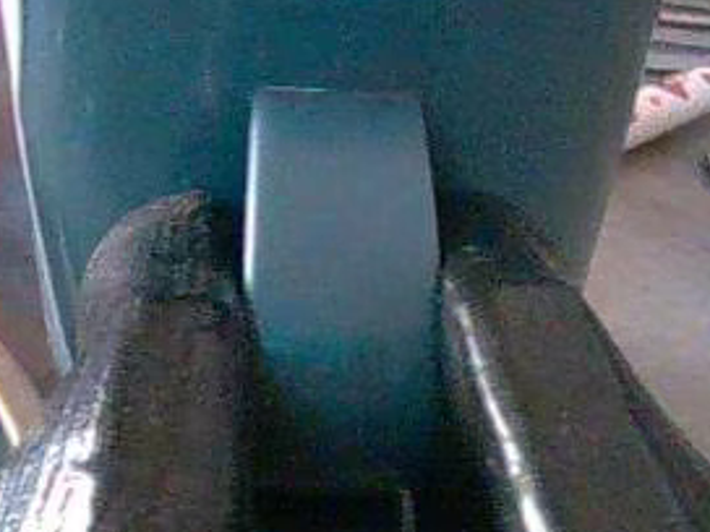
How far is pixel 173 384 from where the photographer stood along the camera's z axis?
64 millimetres

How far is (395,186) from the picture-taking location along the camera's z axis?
0.08 meters

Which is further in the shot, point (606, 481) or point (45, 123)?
point (45, 123)

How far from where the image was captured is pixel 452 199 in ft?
0.29

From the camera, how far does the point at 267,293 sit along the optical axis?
72 millimetres

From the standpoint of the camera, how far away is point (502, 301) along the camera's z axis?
72 mm

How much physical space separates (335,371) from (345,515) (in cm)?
1.3

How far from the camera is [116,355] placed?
0.07 meters

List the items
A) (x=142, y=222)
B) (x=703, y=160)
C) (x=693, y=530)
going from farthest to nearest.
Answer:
(x=703, y=160) → (x=142, y=222) → (x=693, y=530)

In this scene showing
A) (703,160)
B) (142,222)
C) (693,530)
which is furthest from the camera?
(703,160)

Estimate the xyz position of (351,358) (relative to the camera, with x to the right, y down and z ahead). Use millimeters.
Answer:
(0, 6, 73)

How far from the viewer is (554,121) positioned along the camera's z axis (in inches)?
3.80

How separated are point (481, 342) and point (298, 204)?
16 mm

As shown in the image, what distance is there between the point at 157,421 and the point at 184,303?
11 millimetres

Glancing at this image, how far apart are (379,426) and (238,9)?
3.3 centimetres

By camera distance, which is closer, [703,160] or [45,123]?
[45,123]

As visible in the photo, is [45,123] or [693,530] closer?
[693,530]

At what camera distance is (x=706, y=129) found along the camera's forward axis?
0.27m

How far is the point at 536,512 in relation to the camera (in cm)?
6.1

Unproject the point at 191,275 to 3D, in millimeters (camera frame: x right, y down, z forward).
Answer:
(-12, 1, 74)

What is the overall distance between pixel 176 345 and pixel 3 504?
0.046 feet

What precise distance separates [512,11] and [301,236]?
0.03 m

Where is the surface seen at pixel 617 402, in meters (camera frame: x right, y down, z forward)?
(0.015, 0.008, 0.065)
